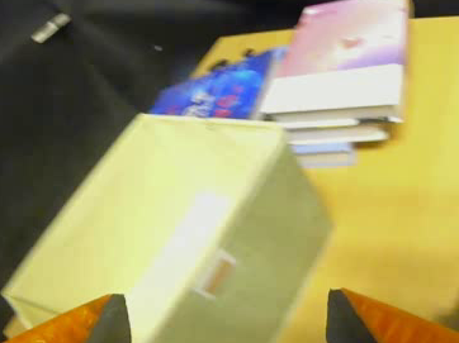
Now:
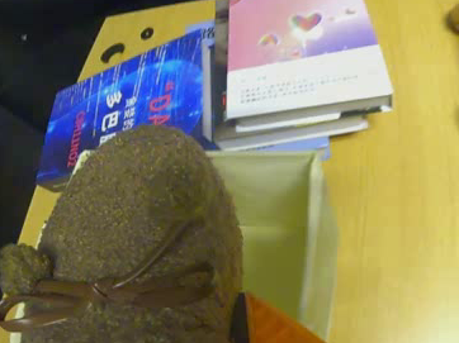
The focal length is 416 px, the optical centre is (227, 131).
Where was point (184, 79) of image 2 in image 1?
[250, 84]
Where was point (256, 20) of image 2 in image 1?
[313, 41]
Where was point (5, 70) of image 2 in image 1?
[138, 73]
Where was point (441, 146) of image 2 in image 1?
[456, 166]
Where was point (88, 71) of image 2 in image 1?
[193, 77]
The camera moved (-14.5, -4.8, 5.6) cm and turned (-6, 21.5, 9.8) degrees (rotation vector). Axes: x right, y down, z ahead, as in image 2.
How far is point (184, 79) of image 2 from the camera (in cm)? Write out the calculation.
Match in image 1: (250, 84)
Lens distortion: too large to triangulate
Estimated depth ≈ 46.4 cm
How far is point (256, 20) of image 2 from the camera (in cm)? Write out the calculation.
Match in image 1: (313, 41)
Lens distortion: too large to triangulate
Estimated depth ≈ 44.9 cm
